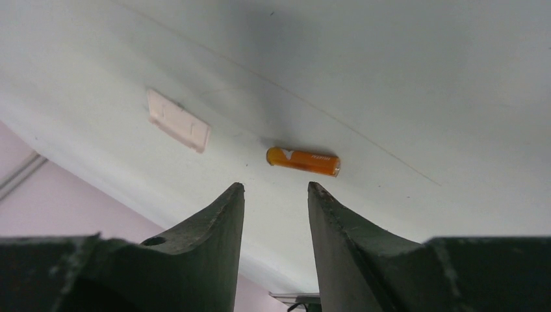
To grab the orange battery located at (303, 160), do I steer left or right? Right
